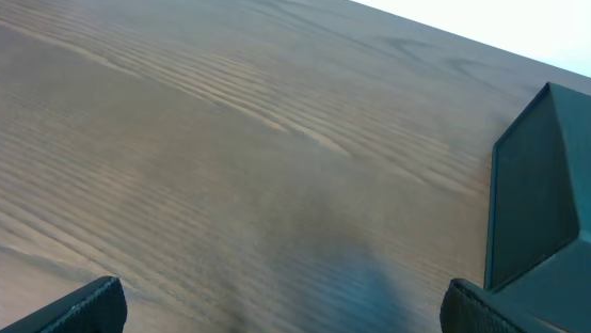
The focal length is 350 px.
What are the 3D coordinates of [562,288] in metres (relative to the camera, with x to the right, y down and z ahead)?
(0.163, 0.075, 0.215)

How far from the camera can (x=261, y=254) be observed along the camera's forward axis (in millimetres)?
240

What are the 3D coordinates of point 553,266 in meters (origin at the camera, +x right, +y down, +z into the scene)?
(0.150, 0.058, 0.206)

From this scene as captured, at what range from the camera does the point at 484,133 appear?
0.385 metres

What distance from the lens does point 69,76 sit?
1.064 ft

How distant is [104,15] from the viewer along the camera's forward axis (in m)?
0.407

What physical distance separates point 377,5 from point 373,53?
0.154 meters

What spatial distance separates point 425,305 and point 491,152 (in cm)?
20.4

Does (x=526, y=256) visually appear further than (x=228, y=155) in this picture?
No

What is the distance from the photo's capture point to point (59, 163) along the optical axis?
256 mm

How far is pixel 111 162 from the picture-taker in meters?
0.266

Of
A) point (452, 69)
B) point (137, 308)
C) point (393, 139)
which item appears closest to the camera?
point (137, 308)

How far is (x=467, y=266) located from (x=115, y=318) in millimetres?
253

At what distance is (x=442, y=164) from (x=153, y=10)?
39.0cm

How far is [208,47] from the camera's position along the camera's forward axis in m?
0.400

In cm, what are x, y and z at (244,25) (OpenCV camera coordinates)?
(-6.6, -18.3, 45.0)

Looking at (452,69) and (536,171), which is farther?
(452,69)

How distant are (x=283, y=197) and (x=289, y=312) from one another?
9.0cm

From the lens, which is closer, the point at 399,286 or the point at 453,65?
the point at 399,286

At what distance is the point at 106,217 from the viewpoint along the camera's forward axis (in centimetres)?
23.5

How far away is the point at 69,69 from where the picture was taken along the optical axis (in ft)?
1.083

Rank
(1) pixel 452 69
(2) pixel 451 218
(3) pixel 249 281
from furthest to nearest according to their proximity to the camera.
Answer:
1. (1) pixel 452 69
2. (2) pixel 451 218
3. (3) pixel 249 281

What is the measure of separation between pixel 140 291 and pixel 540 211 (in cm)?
26.3
